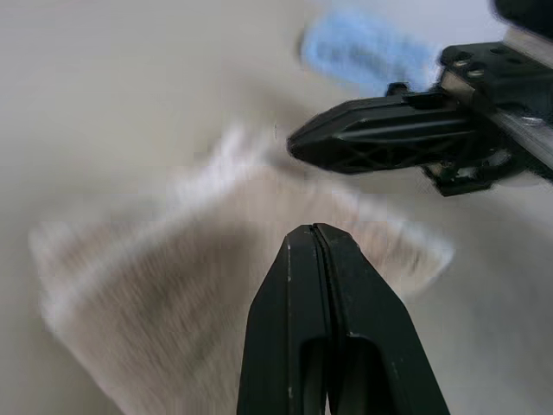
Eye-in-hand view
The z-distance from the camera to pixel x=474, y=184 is 16.3 centimeters.
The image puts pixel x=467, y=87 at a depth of 14.0 centimeters.
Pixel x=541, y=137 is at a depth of 12.5 centimeters.
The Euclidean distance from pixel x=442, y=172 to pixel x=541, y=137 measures 4.3 centimeters.
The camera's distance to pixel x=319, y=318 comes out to 6.0 centimeters.
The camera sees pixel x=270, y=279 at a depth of 7.1 centimeters.
